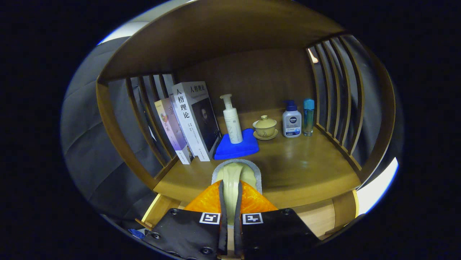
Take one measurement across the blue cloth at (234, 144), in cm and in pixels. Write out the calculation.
Real size ≈ 12.6 cm
Endpoints: (216, 149), (256, 139)
Size in the image = √((256 - 216)² + (149 - 139)²) = 41 px
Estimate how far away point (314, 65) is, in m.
0.25
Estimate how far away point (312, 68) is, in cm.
26.8
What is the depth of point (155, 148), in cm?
28.7
